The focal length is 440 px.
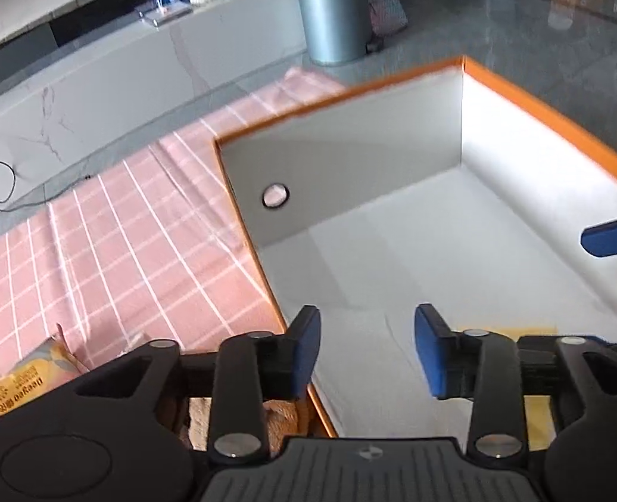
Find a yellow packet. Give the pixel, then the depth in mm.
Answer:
(25, 384), 283 mm

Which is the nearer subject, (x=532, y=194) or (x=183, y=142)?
(x=532, y=194)

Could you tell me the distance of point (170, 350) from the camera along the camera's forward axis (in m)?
0.099

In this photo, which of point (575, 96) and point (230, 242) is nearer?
point (230, 242)

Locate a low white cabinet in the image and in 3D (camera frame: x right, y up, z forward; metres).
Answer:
[100,74], at (-0.708, 0.554, 1.274)

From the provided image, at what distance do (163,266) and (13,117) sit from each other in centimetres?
123.5

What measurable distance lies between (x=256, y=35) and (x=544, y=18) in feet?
4.098

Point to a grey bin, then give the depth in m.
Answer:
[332,9], 1.352 m

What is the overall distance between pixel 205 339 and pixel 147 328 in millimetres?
57

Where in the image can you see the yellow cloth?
(511, 331)

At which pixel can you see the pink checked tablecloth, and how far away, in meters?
(100, 229), 0.448 meters

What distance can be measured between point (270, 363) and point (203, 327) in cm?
24.6

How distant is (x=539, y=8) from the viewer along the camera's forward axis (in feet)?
5.410

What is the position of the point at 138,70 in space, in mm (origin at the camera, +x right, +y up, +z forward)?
(-593, 587, 1340)

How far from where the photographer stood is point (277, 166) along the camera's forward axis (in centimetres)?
33.1

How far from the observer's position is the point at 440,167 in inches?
15.46

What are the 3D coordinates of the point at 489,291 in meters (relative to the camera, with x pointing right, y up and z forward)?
(0.131, -0.032, 0.306)

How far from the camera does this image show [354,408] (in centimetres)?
26.8

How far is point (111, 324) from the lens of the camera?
1.171ft

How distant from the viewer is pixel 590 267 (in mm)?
277

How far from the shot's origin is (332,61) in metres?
1.517

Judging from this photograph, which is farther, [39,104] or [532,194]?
[39,104]
